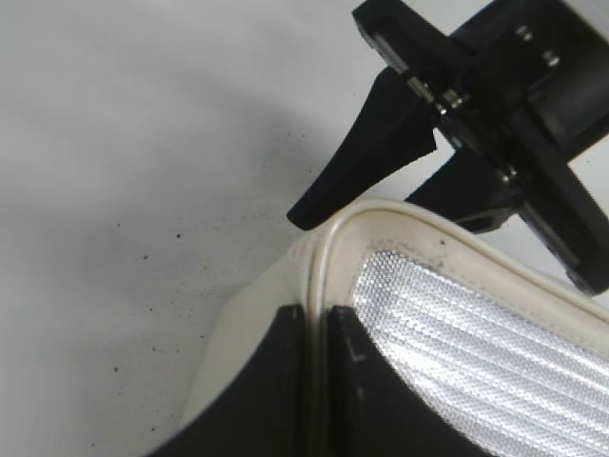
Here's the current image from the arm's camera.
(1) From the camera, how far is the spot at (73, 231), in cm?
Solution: roughly 17 centimetres
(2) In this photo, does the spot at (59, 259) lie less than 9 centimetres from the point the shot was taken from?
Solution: no
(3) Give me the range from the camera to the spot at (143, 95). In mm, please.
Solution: roughly 193 millimetres
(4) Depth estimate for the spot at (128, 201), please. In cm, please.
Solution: roughly 18 centimetres
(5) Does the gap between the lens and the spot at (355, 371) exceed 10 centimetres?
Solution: no
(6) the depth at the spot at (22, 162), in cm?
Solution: roughly 18 centimetres
